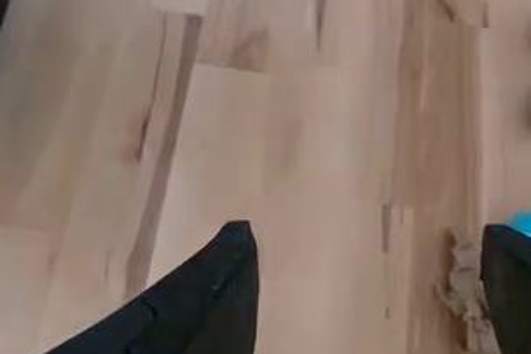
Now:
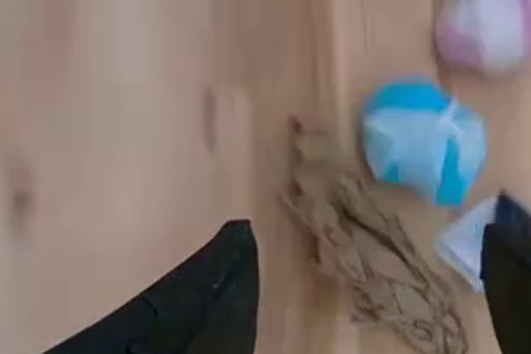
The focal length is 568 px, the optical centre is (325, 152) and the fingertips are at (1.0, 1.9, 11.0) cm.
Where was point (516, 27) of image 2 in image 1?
out of view
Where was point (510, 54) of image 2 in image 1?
out of view
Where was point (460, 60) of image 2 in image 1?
out of view
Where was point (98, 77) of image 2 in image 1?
[310, 189]
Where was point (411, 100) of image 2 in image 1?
out of view
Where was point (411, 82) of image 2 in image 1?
out of view
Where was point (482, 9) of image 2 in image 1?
out of view
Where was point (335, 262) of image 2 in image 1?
[478, 347]
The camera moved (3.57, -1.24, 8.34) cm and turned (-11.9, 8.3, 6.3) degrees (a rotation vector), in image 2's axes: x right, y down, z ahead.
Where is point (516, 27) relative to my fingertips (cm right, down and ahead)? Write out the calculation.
Same point in image 1: out of view, so can't triangulate
Depth ≈ 24.3 cm
Right of the camera = (x - centre x) × depth / focal length = (516 - 325) × 24.3 / 568 = 8.2 cm
Down from the camera = (y - centre y) × depth / focal length = (27 - 152) × 24.3 / 568 = -5.3 cm
From the fingertips = (right, down, depth) - fingertips = (8.2, -5.3, 24.3) - (1.0, 1.9, 11.0) = (7.2, -7.2, 13.3) cm
Would closing now pinch that exact spot? no
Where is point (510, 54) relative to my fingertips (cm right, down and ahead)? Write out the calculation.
Same point in image 1: out of view, so can't triangulate
Depth ≈ 24.7 cm
Right of the camera = (x - centre x) × depth / focal length = (510 - 325) × 24.7 / 568 = 8.0 cm
Down from the camera = (y - centre y) × depth / focal length = (54 - 152) × 24.7 / 568 = -4.3 cm
From the fingertips = (right, down, depth) - fingertips = (8.0, -4.3, 24.7) - (1.0, 1.9, 11.0) = (7.0, -6.2, 13.7) cm
Would closing now pinch that exact spot? no
